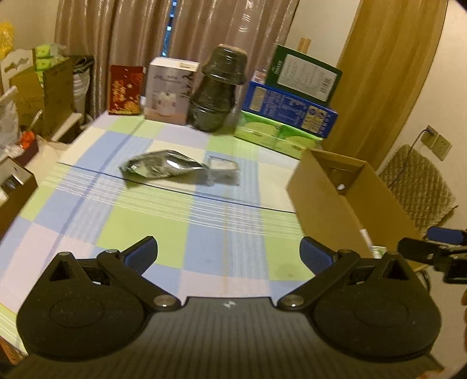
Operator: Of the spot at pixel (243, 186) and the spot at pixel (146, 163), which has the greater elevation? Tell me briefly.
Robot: The spot at pixel (146, 163) is higher.
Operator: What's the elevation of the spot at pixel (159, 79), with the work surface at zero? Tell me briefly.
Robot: Its height is 14.0 cm.
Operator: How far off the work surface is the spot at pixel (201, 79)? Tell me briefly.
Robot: Its height is 15.1 cm.
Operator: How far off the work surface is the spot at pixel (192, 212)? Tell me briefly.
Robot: It's 0.0 cm up.
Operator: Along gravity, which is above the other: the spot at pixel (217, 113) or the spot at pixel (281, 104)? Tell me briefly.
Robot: It's the spot at pixel (281, 104).
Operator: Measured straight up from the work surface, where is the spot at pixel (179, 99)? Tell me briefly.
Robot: It's 8.8 cm up.
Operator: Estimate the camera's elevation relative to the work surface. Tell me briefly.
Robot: The camera is at 31.6 cm.
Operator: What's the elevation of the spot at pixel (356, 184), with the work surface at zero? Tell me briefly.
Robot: It's 6.4 cm up.
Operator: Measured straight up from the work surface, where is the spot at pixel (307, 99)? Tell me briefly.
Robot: It's 19.4 cm up.
